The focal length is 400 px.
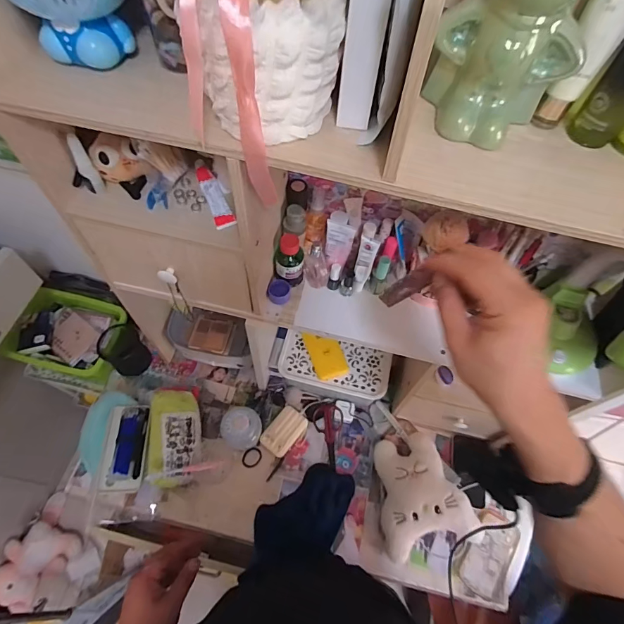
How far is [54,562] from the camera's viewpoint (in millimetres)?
1085

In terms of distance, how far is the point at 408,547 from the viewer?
27.82 inches

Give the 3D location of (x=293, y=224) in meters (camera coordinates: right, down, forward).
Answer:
(-0.027, -0.128, 0.583)

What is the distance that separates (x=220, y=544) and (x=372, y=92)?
0.80m

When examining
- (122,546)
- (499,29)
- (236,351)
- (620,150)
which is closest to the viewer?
(499,29)

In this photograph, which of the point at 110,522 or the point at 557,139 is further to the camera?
the point at 110,522

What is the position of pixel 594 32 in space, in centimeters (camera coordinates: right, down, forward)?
(23.2, -23.0, 32.8)

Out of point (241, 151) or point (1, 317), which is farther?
point (1, 317)

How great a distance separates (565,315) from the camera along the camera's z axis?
575mm

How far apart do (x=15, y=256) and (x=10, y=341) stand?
9.24 inches

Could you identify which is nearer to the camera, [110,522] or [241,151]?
[241,151]

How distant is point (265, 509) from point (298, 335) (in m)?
0.34

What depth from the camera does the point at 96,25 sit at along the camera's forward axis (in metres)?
0.37

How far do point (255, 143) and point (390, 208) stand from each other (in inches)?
11.56

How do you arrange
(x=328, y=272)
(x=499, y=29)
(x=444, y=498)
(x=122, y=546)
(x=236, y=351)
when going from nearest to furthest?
1. (x=499, y=29)
2. (x=328, y=272)
3. (x=444, y=498)
4. (x=236, y=351)
5. (x=122, y=546)

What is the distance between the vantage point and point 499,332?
29.3 cm

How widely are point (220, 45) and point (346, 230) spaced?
312mm

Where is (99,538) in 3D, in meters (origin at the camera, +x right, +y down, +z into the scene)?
(-0.604, 0.644, 1.130)

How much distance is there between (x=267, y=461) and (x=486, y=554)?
43.2cm

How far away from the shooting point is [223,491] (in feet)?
2.52

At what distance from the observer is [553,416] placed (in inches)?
12.36

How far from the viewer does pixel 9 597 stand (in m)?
1.02

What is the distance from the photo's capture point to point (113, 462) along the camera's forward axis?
70.5 centimetres
